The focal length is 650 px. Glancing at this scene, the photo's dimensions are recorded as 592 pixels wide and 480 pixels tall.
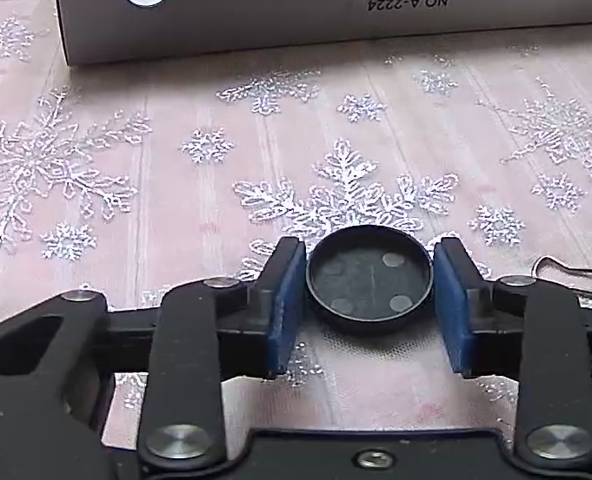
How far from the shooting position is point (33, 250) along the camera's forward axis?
7.34 inches

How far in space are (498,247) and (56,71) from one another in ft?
0.624

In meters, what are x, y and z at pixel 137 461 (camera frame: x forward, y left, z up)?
(0.066, 0.017, -0.024)

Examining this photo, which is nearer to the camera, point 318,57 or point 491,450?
point 491,450

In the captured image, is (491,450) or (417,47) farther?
(417,47)

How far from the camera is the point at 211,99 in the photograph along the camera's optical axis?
24.3 centimetres

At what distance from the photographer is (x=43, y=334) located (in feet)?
0.317

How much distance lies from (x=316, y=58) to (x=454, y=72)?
5.8 centimetres

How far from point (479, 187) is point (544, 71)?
8.9cm

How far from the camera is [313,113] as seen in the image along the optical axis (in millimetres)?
237

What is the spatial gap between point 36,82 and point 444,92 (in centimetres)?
16.8

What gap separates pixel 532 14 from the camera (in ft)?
0.925

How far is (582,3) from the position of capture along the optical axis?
0.933ft

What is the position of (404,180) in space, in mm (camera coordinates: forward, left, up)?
(210, -35, 19)

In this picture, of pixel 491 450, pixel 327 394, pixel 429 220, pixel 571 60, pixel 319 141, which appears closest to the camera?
pixel 491 450

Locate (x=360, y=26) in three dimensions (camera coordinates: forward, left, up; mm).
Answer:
(268, -27, 92)

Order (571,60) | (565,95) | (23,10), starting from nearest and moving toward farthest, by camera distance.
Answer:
(565,95) < (571,60) < (23,10)

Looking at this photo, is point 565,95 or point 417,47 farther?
point 417,47

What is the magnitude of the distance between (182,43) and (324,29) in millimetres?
61

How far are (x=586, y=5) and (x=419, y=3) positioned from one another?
94 millimetres

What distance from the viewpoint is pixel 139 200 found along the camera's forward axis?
0.205 meters

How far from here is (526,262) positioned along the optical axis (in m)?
0.183

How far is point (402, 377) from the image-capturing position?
0.516 feet
